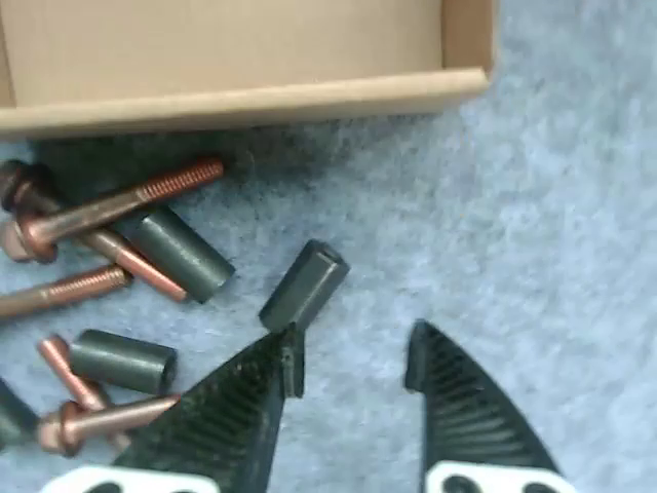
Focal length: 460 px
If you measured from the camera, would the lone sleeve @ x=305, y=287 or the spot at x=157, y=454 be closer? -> The spot at x=157, y=454.
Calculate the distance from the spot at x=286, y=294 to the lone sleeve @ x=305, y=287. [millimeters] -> Approximately 7 millimeters.
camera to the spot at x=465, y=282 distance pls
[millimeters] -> Approximately 169 millimeters.
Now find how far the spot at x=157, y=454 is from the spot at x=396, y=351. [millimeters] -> Approximately 110 millimeters.
